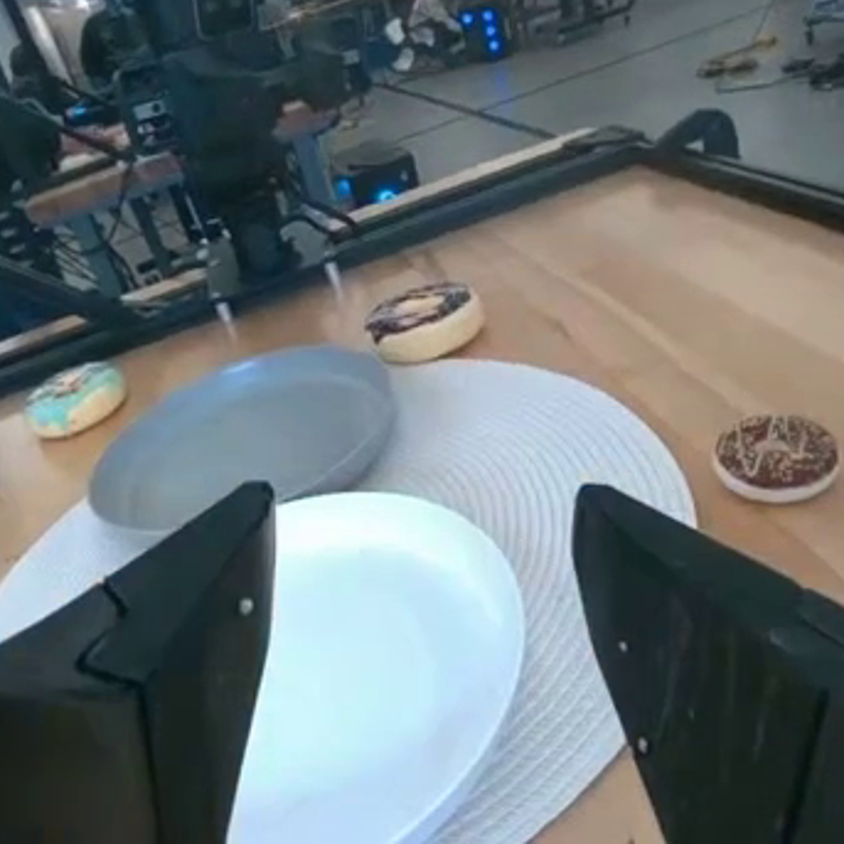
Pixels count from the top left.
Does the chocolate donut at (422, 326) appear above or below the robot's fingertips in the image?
The chocolate donut at (422, 326) appears above the robot's fingertips in the image.
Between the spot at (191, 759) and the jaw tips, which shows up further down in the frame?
In the frame, the spot at (191, 759) appears further down.
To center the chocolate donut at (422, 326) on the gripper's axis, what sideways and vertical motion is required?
The gripper should go 32 millimetres right and 90 millimetres down.
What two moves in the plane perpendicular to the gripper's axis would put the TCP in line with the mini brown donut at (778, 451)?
You'd move 167 millimetres right and 85 millimetres down.
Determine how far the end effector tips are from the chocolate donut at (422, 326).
435 millimetres, roughly.
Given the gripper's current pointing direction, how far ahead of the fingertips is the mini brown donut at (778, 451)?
Estimated 211 millimetres.
